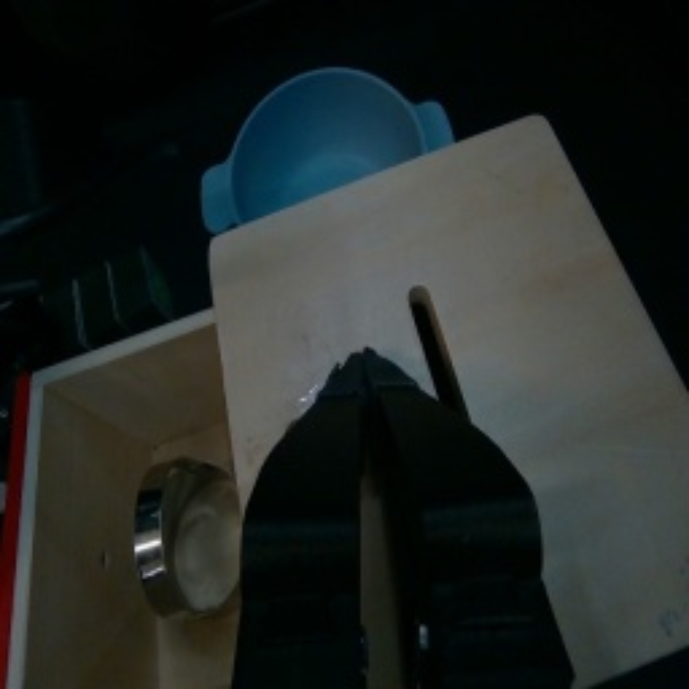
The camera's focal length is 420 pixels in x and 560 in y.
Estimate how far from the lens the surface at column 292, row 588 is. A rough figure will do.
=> approx. 7 cm
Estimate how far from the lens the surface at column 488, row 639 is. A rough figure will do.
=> approx. 7 cm
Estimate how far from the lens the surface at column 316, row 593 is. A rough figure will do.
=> approx. 7 cm
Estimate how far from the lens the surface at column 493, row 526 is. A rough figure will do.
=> approx. 7 cm
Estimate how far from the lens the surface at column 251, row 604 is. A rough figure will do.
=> approx. 7 cm
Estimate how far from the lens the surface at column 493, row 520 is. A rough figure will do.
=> approx. 7 cm
